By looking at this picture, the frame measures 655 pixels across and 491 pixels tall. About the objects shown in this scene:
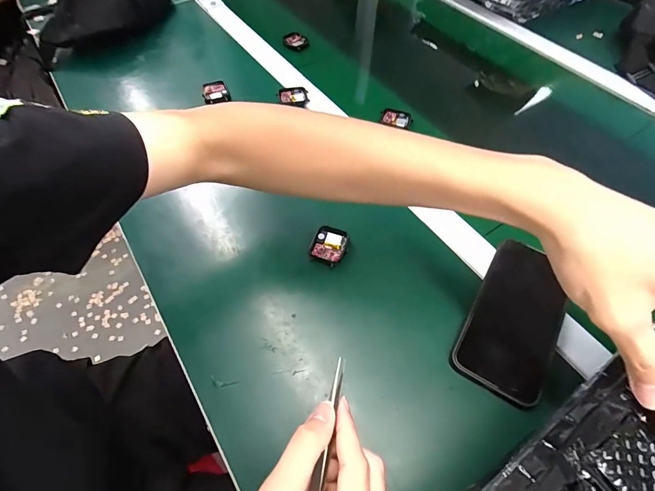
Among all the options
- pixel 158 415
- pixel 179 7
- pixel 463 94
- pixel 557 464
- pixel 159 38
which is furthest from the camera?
pixel 463 94

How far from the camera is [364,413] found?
0.31 metres

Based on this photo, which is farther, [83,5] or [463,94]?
[463,94]

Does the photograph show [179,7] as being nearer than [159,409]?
No

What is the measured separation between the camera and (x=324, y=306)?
0.35 m

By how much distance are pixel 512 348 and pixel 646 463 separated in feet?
0.41

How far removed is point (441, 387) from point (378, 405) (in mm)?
58

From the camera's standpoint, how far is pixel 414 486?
275 millimetres

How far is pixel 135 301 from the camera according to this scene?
3.808 feet

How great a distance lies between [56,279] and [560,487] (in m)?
1.49

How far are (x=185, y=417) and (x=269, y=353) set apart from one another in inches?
8.61

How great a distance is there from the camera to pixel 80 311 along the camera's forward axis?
1.15 m

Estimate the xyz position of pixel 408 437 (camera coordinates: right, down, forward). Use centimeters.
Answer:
(6.9, 16.3, 29.5)

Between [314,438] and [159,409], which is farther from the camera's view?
[159,409]

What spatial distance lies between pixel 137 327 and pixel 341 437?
108.1 cm

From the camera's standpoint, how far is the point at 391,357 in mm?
326

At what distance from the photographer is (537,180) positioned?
0.696 feet

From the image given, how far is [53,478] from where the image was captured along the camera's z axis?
0.39m

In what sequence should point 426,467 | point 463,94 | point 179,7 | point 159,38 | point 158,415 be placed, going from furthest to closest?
point 463,94 → point 179,7 → point 159,38 → point 158,415 → point 426,467

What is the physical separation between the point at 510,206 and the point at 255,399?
25.7 cm

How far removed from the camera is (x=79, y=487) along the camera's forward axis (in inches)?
15.73

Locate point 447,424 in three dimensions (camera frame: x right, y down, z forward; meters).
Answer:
(0.102, 0.153, 0.296)

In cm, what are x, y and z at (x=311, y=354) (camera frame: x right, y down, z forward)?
(-1.5, 10.4, 32.8)
